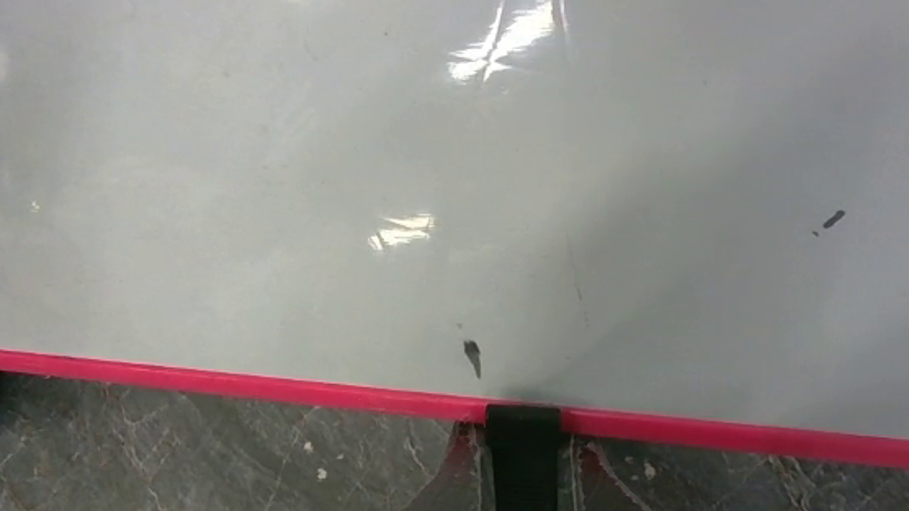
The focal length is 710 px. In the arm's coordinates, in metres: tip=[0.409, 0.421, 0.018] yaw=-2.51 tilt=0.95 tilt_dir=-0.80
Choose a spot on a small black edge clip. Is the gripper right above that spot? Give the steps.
Small black edge clip: pixel (522, 469)
Spot straight below the gripper: (533, 431)
Offset right in the picture ≈ 0.006 m
Offset up in the picture ≈ -0.003 m
Picture right, in the arm's axes = (cos(yaw), sin(yaw)) = (cos(-2.51), sin(-2.51)) = (-0.807, -0.590)
Picture up, in the arm's axes = (-sin(yaw), cos(yaw)) = (0.590, -0.807)
Move = offset right · picture right + offset up · picture up = 0.006 · (-0.807, -0.590) + (-0.003) · (0.590, -0.807) = (-0.007, -0.001) m
Goal = tip + move = (0.409, 0.421) + (-0.007, -0.001) = (0.402, 0.420) m
Distance to move = √((-0.007)² + (-0.001)²) = 0.007 m
Lined up (within 0.02 m)? 0.007 < 0.02, so yes
